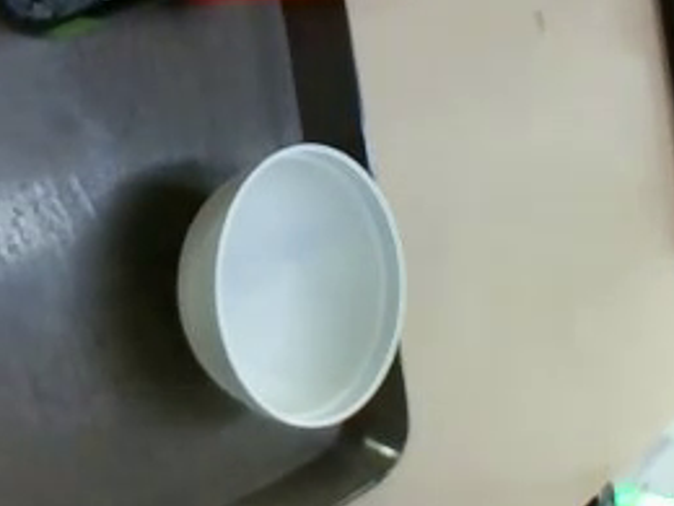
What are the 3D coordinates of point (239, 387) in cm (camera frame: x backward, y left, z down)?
(-37.4, 3.9, 5.4)

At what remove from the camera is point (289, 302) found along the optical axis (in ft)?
1.409

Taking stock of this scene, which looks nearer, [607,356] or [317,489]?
[317,489]

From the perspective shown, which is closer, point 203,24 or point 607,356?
point 203,24

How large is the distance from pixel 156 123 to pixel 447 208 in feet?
0.724

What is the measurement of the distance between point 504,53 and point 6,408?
423 millimetres

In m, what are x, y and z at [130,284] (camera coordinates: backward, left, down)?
(-0.389, 0.087, 0.014)

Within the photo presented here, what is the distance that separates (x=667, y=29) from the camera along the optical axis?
0.865 m

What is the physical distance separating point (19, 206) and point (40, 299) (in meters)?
0.037

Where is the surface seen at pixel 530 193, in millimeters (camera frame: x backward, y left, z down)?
(-640, -134, -41)

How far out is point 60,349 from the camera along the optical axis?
363 mm

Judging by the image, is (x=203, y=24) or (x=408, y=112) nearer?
(x=203, y=24)

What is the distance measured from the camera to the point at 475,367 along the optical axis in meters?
0.585

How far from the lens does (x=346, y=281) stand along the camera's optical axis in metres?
0.438

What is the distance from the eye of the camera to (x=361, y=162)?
44.9 centimetres

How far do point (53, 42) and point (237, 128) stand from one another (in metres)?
0.104

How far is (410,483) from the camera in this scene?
1.717ft

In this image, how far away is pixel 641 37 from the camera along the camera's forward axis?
83.2 cm

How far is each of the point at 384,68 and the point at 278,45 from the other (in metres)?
0.089

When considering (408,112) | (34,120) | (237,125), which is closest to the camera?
(34,120)

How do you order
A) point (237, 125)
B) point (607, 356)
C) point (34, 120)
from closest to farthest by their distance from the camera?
point (34, 120), point (237, 125), point (607, 356)

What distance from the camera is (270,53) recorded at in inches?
17.66

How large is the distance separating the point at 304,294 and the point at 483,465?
21.0 centimetres
